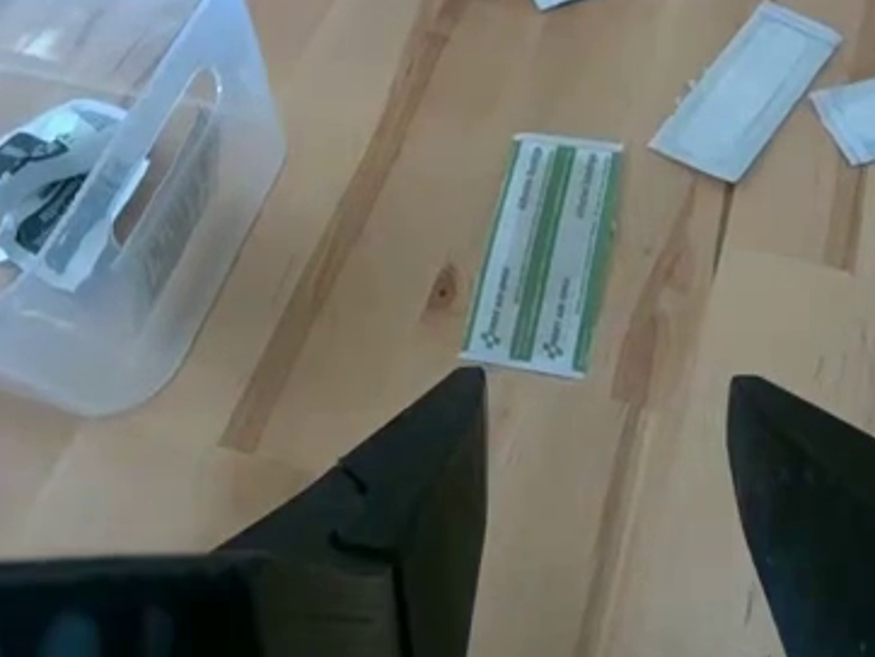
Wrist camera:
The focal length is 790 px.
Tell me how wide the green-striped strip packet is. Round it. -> 0.04 m
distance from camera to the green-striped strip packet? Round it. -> 0.26 m
